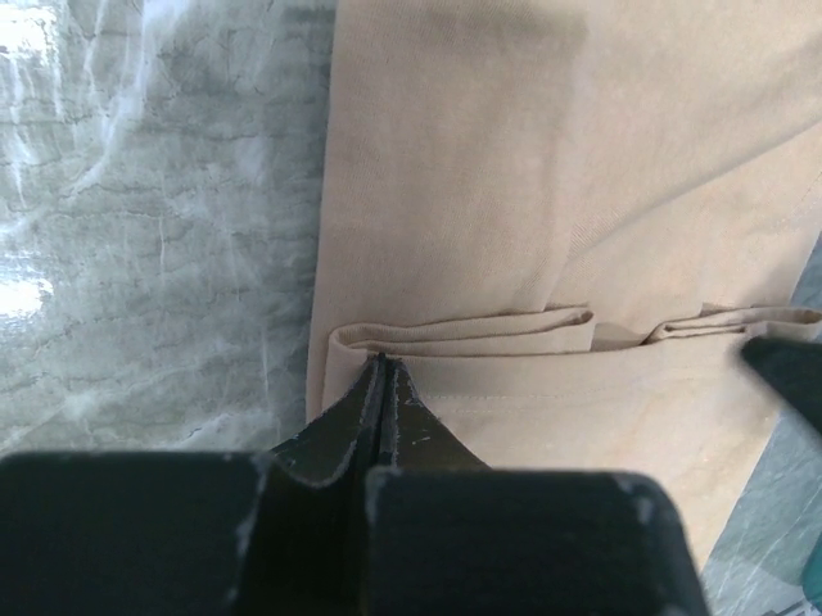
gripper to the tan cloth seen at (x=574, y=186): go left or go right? right
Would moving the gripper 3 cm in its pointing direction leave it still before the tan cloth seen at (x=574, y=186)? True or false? true
